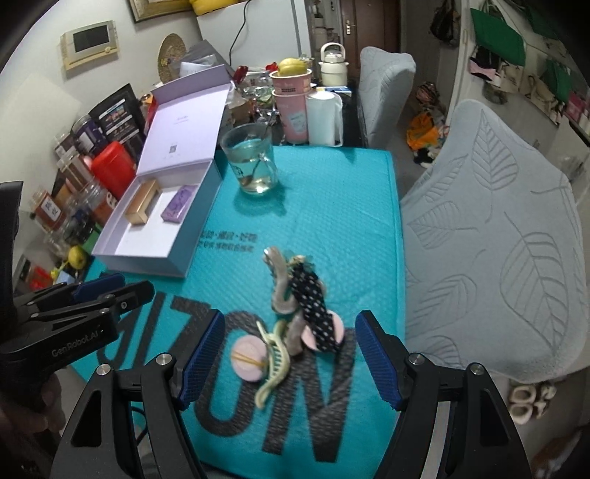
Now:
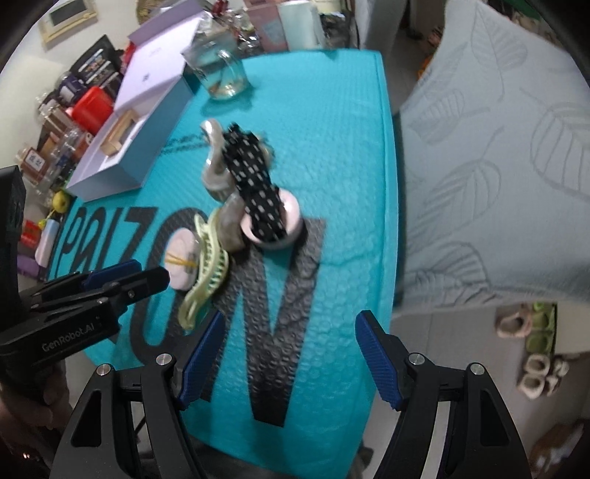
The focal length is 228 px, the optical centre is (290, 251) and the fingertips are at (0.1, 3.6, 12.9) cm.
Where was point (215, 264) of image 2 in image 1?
[285, 365]
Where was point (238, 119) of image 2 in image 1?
[274, 224]
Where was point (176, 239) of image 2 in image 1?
[244, 342]
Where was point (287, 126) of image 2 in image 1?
[319, 239]
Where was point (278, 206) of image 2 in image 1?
[334, 329]
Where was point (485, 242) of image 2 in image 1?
[460, 337]
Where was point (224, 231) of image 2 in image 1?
[291, 342]
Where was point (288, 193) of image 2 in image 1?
[335, 315]
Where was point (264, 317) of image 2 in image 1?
[320, 396]
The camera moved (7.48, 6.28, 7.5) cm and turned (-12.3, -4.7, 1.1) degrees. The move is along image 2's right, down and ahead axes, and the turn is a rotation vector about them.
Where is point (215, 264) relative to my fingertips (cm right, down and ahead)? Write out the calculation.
Match in image 1: (285, 365)
Lens distortion: small
With the camera's turn undone = (285, 365) rotated by (12.3, 4.7, -1.1) degrees = (305, 309)
Parallax in x = 305 - 215 = 90 px
Pixels from centre = 305 - 290 = 15 px
Depth = (focal length · move right - pixels from centre · move ahead) / parallax = (228 · 7.48 - 15 · 7.5) / 90 = (1705.44 - 112.5) / 90 = 1592.94 / 90 = 17.7 cm
Right of the camera ≈ -6.1 cm
Down from the camera ≈ 1.1 cm
Offset = (right, down, depth) - fingertips = (-6.1, 1.1, 17.7) - (0.1, 3.6, 12.9) = (-6.2, -2.5, 4.8) cm
Is that point where the fingertips would close? no
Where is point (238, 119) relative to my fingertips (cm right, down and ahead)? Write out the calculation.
Match in image 1: (274, 224)
Lens distortion: too large to triangulate
Depth ≈ 26.6 cm
Right of the camera ≈ -7.1 cm
Down from the camera ≈ -18.0 cm
Offset = (right, down, depth) - fingertips = (-7.1, -18.0, 26.6) - (0.1, 3.6, 12.9) = (-7.2, -21.6, 13.7) cm
Is that point where the fingertips would close? no
